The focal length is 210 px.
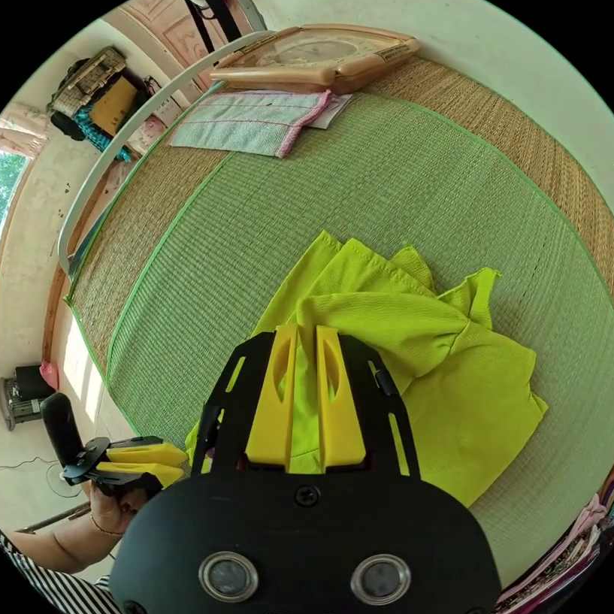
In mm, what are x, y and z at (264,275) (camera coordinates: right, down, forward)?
(-48, -37, 238)

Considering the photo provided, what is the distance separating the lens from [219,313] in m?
0.24

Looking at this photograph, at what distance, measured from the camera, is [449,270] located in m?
0.20

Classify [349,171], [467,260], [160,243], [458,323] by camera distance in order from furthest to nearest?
[160,243], [349,171], [467,260], [458,323]

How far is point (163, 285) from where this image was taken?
0.27 m

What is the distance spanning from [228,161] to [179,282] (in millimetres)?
201

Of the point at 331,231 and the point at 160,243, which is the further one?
the point at 160,243

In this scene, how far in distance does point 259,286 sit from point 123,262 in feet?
0.99

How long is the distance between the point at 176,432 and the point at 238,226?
300mm

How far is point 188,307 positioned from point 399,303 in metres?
0.25

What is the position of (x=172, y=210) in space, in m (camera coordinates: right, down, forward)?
(-0.220, -0.165, 0.291)

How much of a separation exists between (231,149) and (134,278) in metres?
0.27

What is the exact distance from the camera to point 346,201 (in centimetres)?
23.1

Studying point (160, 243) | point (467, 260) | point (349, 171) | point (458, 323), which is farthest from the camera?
point (160, 243)

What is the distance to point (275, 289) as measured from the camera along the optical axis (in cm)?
23.3

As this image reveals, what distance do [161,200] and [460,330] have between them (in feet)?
1.54

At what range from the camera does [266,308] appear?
0.23 m

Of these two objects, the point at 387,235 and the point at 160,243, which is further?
the point at 160,243

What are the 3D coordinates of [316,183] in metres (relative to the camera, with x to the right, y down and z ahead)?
(0.011, -0.154, 0.241)

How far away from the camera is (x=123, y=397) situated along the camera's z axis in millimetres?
261

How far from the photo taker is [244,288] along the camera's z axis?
0.24 m

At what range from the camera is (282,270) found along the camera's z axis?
0.769 ft
